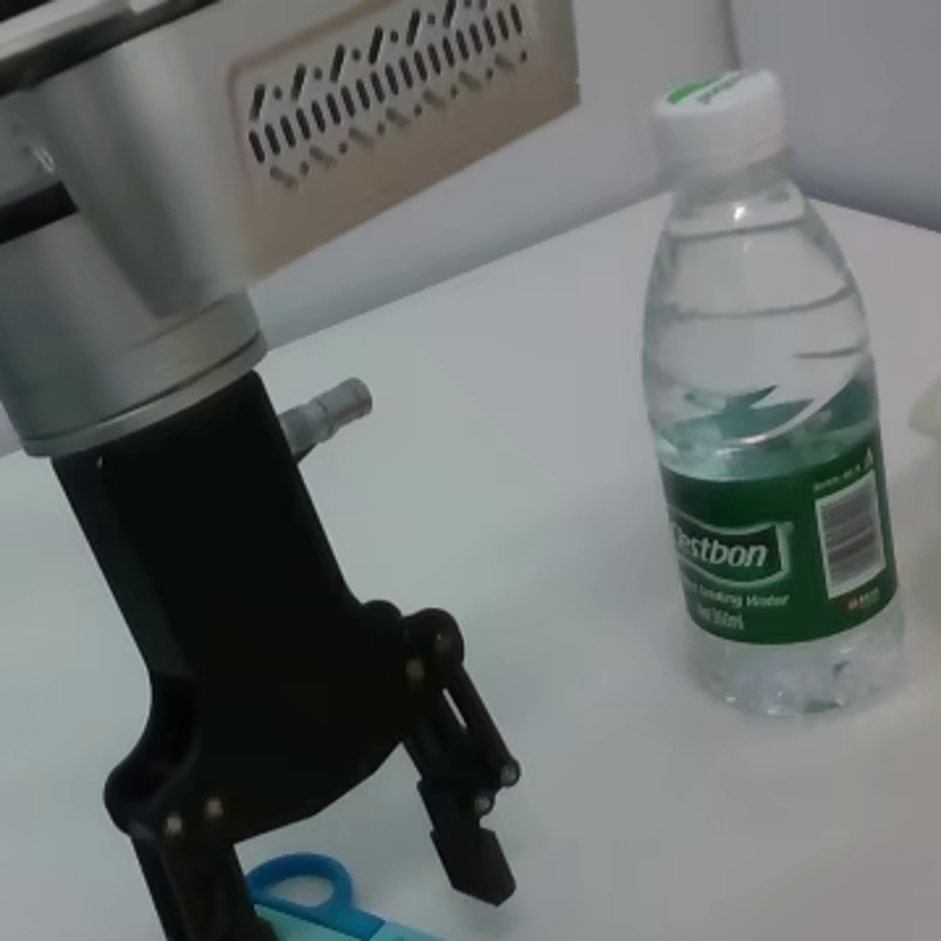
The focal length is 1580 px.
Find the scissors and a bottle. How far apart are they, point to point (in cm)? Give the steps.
Scissors: pixel (334, 937), depth ≈ 43.6 cm
Bottle: pixel (758, 355), depth ≈ 41.6 cm
Gap in the image plane ≈ 19.1 cm
Depth gap = 43.6 - 41.6 = 2.0 cm
Total distance = √(gap in the image plane² + depth gap²) = √(19.1² + 2.0²) = 19.2 cm
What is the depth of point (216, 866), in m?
0.353
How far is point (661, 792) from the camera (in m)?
0.459
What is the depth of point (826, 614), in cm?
44.5
